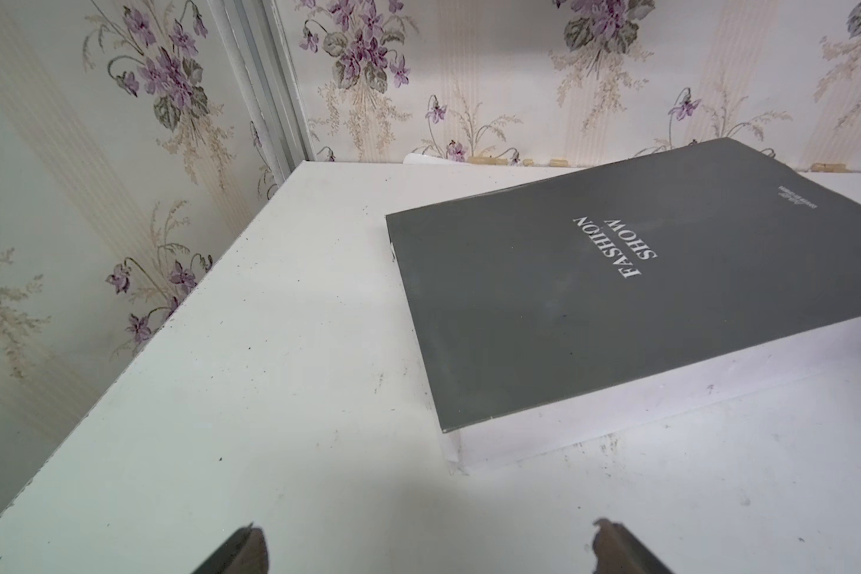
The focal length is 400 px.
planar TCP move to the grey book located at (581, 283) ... Right: 8.1 centimeters, then up: 0.8 centimeters.
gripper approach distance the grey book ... 13.5 centimeters.
